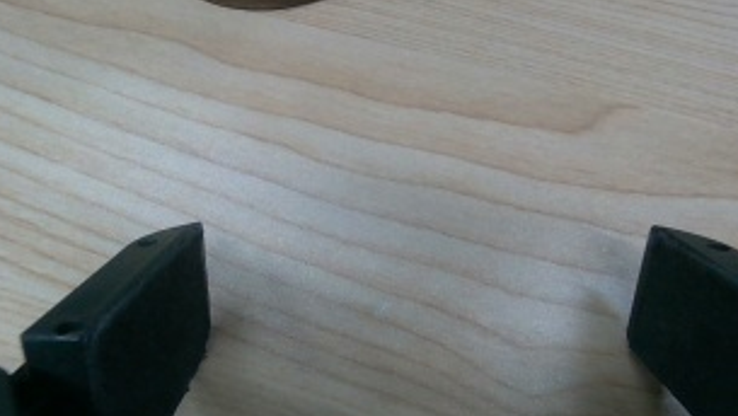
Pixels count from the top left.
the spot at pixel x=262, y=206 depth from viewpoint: 11.4 cm.
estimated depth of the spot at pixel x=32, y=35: 14.1 cm.
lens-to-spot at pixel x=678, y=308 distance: 7.8 cm.
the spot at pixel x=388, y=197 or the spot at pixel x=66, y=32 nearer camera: The spot at pixel x=388, y=197.
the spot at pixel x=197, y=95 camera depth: 13.0 cm.
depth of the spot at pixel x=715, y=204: 11.5 cm.
